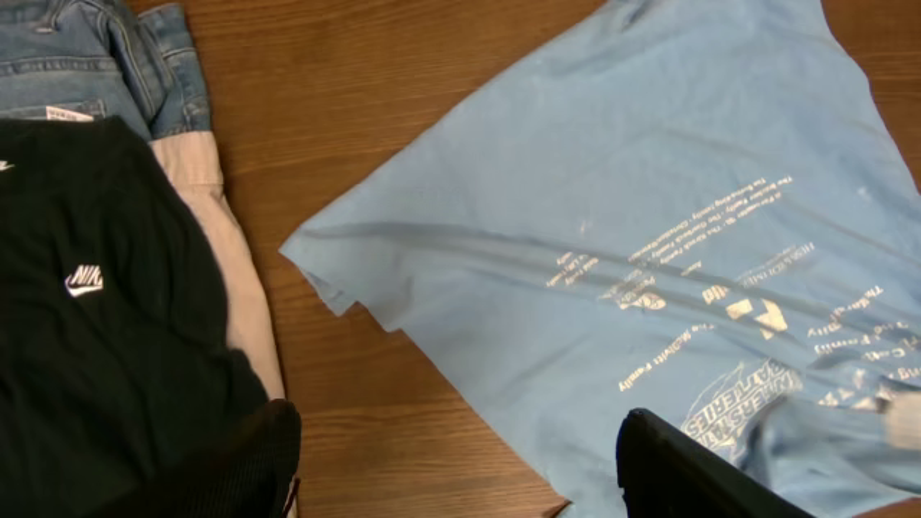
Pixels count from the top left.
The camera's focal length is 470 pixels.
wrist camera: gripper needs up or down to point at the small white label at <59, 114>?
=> up
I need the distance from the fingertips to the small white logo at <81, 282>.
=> 36.9 centimetres
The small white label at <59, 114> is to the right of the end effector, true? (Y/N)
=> N
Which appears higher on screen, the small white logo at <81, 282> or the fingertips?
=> the small white logo at <81, 282>
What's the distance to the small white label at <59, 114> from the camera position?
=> 35.3 centimetres
